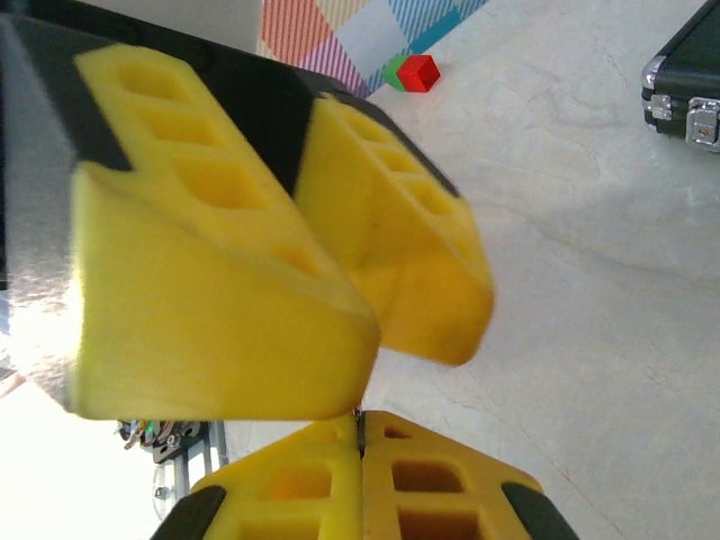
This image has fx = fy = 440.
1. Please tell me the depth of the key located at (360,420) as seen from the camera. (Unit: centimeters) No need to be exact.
Around 8 cm.
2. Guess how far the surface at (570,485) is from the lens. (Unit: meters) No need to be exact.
Around 0.26 m.
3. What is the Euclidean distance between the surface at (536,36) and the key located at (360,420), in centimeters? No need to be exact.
Around 56 cm.
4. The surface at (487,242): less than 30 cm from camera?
No.
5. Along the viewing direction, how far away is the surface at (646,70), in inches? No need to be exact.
Around 12 in.
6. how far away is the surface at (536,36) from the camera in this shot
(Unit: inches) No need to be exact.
Around 20 in.
